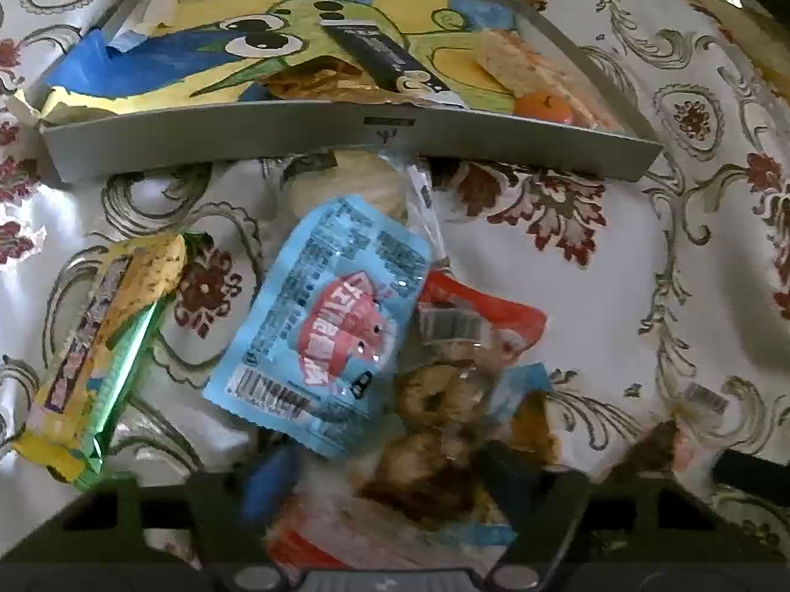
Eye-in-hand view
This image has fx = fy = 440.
Does the blue packet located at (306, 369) span less than 30 mm in width? Yes or no?
no
The blue packet is fixed in place. Closer to the camera or farther from it: which way does the floral cloth located at (715, 272) have to go to reach it?
closer
In this photo, would you say the floral cloth located at (715, 272) is down or up from the blue packet?
up
In terms of the image's left and right, which way does the floral cloth located at (715, 272) go to reach the blue packet?
left
